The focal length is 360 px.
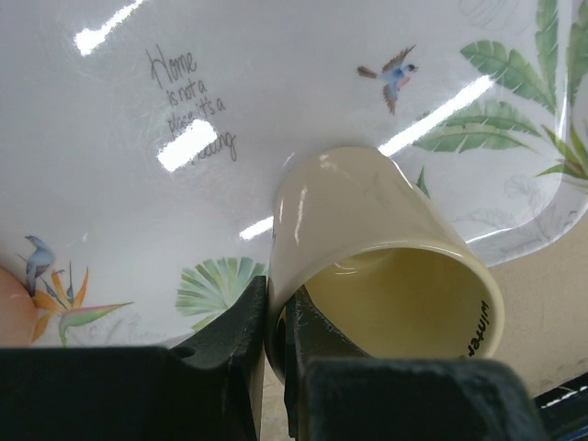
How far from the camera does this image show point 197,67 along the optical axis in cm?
17.3

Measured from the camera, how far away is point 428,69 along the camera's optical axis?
186mm

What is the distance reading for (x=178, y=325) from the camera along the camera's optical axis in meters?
0.241

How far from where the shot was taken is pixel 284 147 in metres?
0.195

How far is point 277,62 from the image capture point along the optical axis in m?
0.176

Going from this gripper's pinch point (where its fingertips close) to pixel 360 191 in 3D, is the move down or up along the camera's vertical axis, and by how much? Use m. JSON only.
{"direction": "up", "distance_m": 0.037}

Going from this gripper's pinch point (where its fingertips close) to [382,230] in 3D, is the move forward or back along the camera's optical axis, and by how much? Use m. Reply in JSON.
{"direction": "back", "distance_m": 0.041}

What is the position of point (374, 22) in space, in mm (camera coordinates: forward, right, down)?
(174, 37, -99)

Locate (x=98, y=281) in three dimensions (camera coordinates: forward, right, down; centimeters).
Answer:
(21.9, -12.3, 3.6)

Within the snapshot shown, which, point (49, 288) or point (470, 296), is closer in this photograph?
point (470, 296)

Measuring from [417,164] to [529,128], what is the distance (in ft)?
0.229

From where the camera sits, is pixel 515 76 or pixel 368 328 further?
pixel 515 76

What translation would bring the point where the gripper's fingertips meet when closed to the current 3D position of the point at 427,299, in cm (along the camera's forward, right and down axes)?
(0.5, 6.4, 0.8)

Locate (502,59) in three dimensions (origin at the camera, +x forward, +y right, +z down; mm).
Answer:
(189, 109, -88)

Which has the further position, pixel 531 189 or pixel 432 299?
pixel 531 189

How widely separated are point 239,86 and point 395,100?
0.083 m

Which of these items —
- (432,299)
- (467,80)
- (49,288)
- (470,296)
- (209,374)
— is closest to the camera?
(209,374)

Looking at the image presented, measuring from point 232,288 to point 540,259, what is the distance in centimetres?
22.2

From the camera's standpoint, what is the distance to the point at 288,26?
17.0 cm

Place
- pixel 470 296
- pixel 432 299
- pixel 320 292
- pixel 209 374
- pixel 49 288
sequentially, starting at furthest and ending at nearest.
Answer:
pixel 49 288, pixel 320 292, pixel 432 299, pixel 470 296, pixel 209 374

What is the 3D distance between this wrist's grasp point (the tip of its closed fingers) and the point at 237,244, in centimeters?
7.6

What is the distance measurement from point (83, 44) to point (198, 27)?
5.4 cm

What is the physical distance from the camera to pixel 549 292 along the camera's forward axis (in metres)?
0.273

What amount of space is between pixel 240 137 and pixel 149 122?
0.046m

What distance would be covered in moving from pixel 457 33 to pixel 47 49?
0.199 meters

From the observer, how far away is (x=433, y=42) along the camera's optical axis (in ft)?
0.594

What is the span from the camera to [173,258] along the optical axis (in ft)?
0.712
